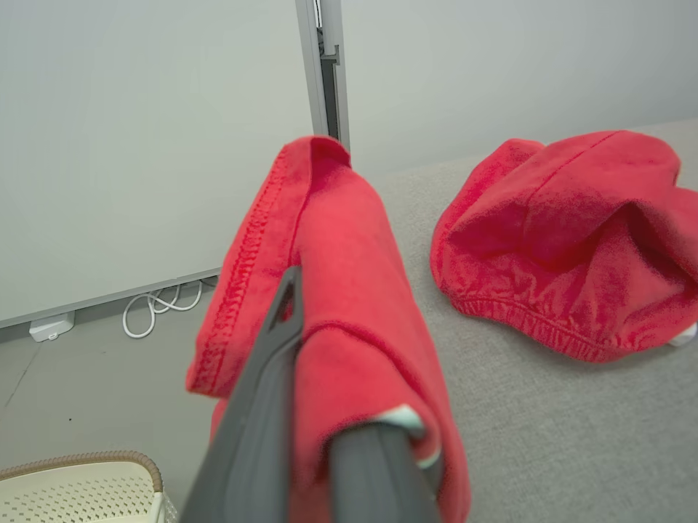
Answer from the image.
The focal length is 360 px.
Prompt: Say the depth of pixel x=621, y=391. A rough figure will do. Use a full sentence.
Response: Relative to the camera, pixel x=621, y=391 sits at a depth of 22 centimetres.

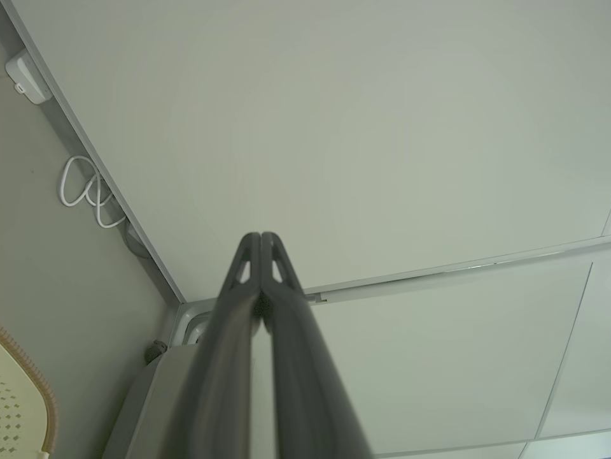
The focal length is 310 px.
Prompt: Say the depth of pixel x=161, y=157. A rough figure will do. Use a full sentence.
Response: Relative to the camera, pixel x=161, y=157 sits at a depth of 67 centimetres.

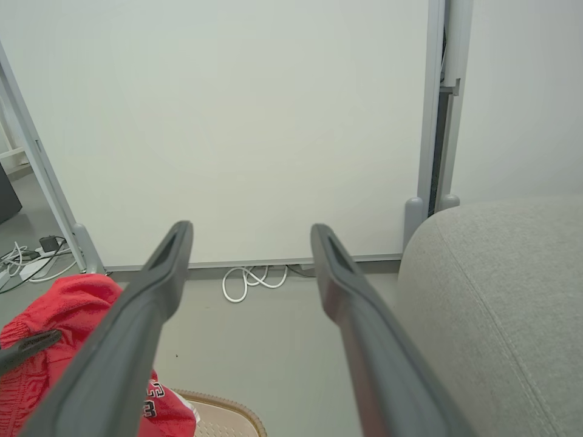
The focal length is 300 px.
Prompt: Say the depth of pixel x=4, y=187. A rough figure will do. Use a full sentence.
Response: Relative to the camera, pixel x=4, y=187 sits at a depth of 171 centimetres.

